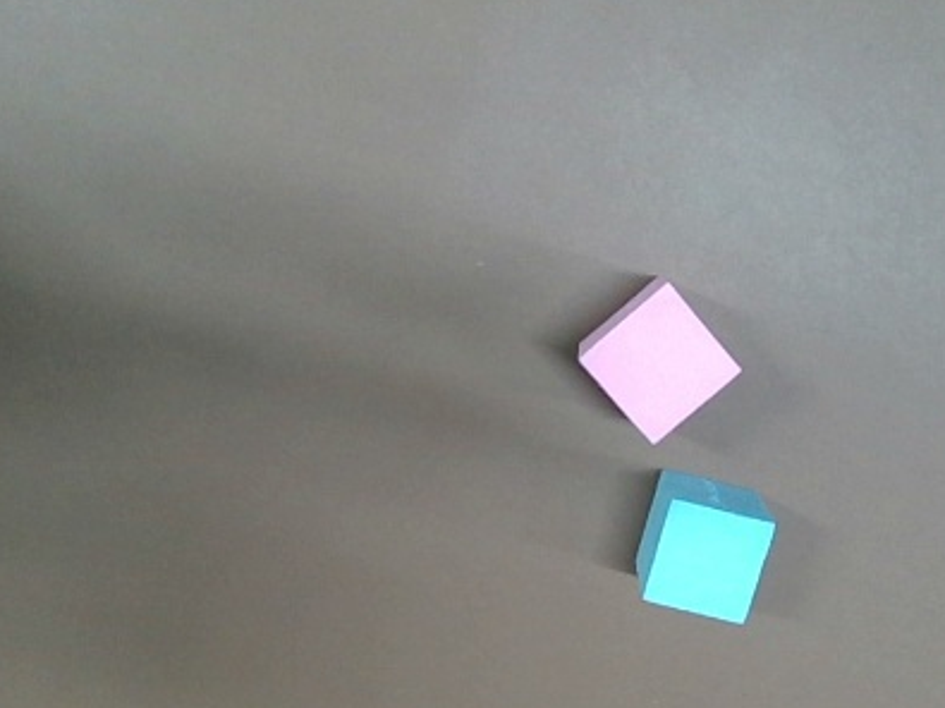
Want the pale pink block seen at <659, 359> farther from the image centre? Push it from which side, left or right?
Left
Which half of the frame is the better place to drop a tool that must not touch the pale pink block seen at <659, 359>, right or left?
Left
